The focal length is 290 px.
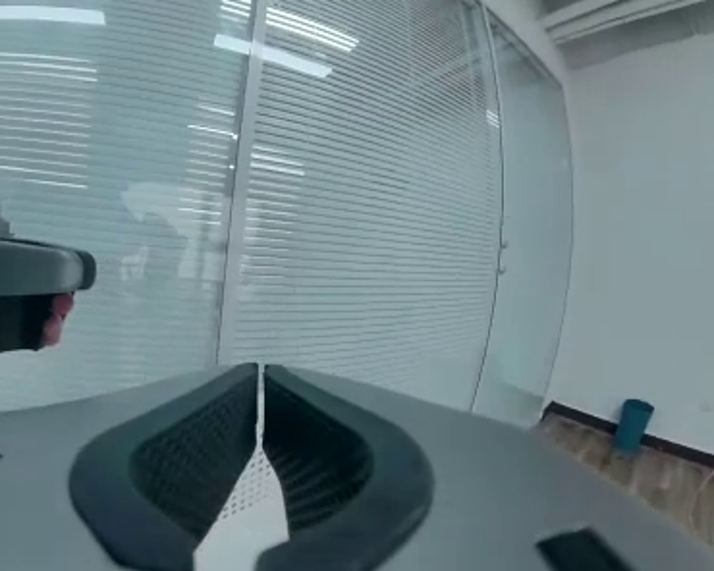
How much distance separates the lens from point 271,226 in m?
0.638

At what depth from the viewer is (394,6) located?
76.7 cm

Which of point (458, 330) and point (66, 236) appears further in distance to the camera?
point (458, 330)

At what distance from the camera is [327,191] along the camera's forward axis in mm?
713

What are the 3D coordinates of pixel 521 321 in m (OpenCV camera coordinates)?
(0.868, 0.204, 1.560)

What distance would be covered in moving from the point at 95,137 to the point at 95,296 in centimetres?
33.3

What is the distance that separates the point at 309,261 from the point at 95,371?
0.560 metres

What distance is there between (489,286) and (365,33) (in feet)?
3.500

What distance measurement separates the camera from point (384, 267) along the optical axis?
0.876 m

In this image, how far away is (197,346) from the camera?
0.593 meters

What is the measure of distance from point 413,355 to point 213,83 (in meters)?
1.004

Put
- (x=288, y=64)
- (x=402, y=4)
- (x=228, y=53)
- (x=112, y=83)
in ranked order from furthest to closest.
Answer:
(x=402, y=4) > (x=288, y=64) > (x=228, y=53) > (x=112, y=83)

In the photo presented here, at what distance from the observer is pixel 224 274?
59.5cm

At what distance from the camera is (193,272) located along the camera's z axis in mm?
555

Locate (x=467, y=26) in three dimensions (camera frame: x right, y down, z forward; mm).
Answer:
(593, -1111, 1036)

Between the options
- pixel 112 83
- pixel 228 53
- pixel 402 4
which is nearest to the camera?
pixel 112 83

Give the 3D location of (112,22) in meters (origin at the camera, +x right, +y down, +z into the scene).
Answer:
(-0.487, -0.560, 0.312)

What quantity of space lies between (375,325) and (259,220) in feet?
1.529

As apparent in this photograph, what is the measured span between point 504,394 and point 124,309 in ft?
5.899

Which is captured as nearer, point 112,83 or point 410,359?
point 112,83

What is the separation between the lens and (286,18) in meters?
0.552

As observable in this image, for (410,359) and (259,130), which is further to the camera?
(410,359)

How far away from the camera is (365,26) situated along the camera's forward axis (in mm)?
706
